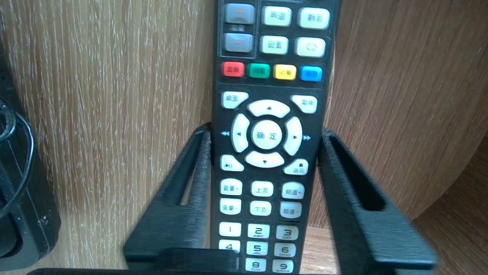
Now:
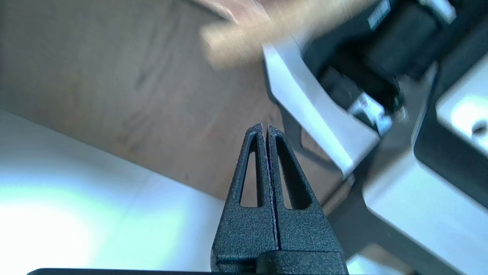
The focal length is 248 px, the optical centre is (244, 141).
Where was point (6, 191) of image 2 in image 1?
out of view
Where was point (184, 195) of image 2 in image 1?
out of view
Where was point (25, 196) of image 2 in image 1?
out of view
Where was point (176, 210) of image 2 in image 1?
out of view
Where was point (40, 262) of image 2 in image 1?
out of view
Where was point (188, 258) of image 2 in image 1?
out of view
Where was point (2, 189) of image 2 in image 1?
out of view
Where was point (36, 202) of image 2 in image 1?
out of view
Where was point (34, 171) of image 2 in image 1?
out of view
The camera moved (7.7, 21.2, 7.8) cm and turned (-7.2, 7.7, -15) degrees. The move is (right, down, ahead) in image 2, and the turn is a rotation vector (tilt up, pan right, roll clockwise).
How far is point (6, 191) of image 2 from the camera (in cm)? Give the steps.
In image 1: out of view, so can't triangulate
Depth ≈ 58.9 cm
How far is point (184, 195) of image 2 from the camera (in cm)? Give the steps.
In image 1: out of view, so can't triangulate
Depth ≈ 88.6 cm
